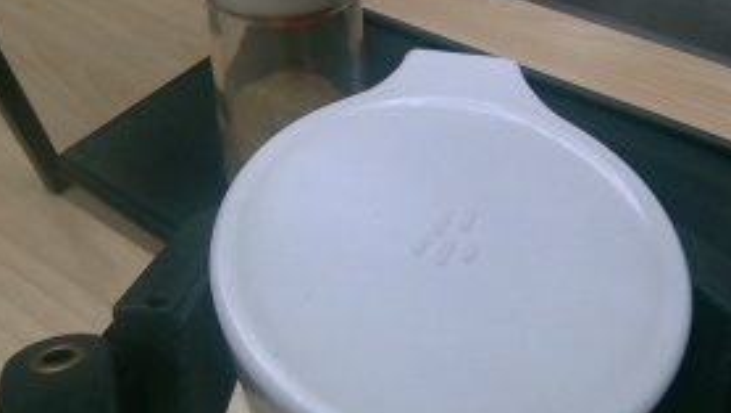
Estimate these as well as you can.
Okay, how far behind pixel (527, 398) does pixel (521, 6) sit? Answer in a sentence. Pixel (521, 6) is farther from the camera than pixel (527, 398) by 40.5 cm.
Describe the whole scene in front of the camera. A round white lid with a tab on its edge and a few small raised marks in the middle fills much of the view. Behind it is a clear container with a pale top and something brownish inside. Dark green surfaces surround them, with light wood-grain surfaces beyond.
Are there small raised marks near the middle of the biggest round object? Yes, there are.
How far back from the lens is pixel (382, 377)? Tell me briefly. Pixel (382, 377) appears at a camera distance of 6.5 cm.
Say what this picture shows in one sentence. A close view of a container with a round white lid, with a clear container behind it and dark green and wood-grain surfaces around them.
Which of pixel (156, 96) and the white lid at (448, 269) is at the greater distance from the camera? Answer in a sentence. Of pixel (156, 96) and the white lid at (448, 269), the one with the larger depth is pixel (156, 96).
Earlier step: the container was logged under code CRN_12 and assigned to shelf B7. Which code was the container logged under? CRN_12
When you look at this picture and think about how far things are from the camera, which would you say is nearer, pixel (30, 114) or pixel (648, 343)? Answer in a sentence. Between pixel (30, 114) and pixel (648, 343), the lens is nearest to pixel (648, 343).
